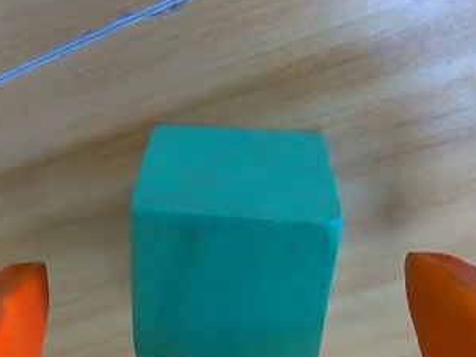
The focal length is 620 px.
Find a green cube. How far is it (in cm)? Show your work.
Pixel: (236, 247)
Opposite edges: (130, 245), (337, 255)
Apparent span = √((337 − 130)² + (255 − 245)²) = 207 px
Actual span ≈ 3.9 cm
Depth = focal length × actual span ÷ apparent span = 620 × 3.9 ÷ 207 = 11.7 cm
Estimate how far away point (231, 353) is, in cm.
13.2
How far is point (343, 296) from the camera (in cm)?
17.3
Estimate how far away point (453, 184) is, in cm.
15.1
